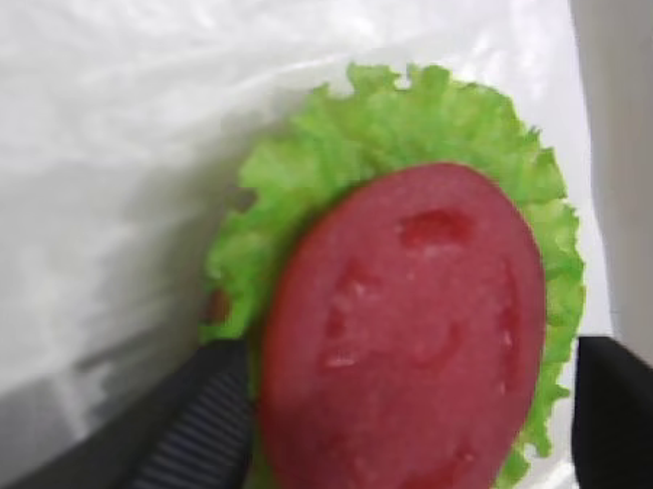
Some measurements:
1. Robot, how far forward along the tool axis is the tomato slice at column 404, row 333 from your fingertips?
29 mm
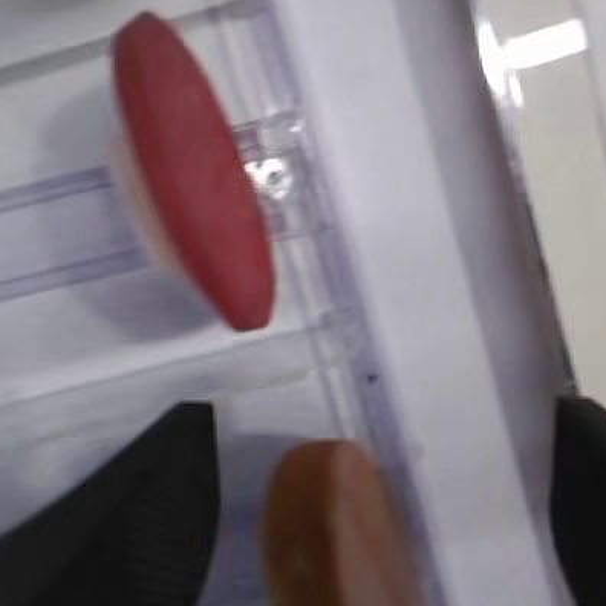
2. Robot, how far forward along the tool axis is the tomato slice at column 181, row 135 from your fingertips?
74 mm
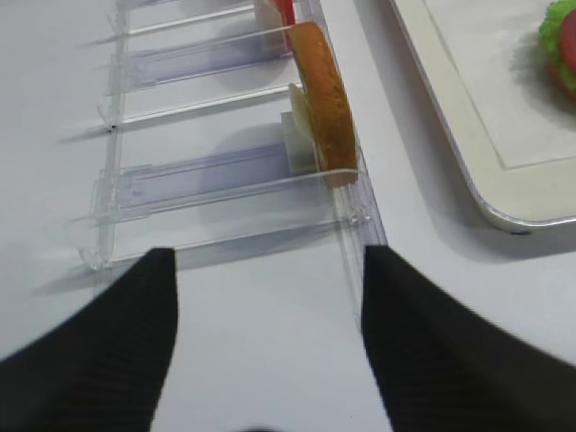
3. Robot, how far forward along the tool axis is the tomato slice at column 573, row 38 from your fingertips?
228 mm
